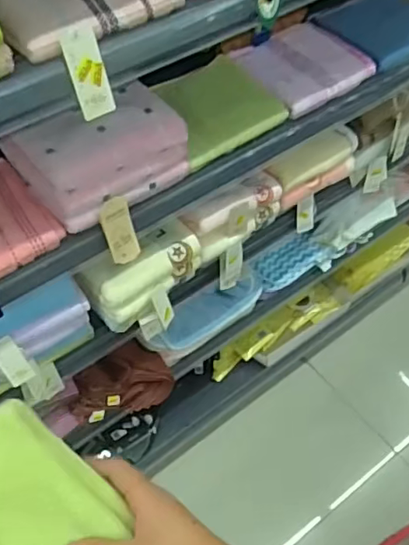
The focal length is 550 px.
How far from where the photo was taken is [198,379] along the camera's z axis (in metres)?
1.490

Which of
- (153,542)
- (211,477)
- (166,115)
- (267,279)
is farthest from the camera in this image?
(211,477)

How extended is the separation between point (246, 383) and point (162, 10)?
1.179 m

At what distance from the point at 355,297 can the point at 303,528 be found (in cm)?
75.0

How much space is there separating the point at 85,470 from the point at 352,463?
1.511 meters

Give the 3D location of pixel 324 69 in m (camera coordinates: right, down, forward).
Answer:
(0.187, -0.316, 0.890)

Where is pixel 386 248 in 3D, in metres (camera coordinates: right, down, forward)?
(0.557, -0.071, 1.709)

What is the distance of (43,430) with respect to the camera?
0.410m

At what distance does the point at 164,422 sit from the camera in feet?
4.718

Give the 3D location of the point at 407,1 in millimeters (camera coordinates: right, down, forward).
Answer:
(373, -498, 1066)

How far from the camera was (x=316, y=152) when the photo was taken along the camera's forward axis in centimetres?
99.5

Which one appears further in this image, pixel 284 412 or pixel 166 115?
pixel 284 412

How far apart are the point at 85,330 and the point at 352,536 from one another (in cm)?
128.2

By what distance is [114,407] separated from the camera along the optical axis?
1.088m

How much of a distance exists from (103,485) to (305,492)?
4.813ft

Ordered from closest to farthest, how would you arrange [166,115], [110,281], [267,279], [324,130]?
[166,115] → [110,281] → [324,130] → [267,279]

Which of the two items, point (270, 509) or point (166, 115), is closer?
point (166, 115)

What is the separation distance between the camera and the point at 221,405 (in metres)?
1.536

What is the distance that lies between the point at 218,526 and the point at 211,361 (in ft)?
1.868

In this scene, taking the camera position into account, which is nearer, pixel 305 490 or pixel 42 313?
pixel 42 313

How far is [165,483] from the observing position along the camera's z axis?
1.647m

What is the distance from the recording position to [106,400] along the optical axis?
42.00 inches

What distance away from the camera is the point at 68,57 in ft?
1.694
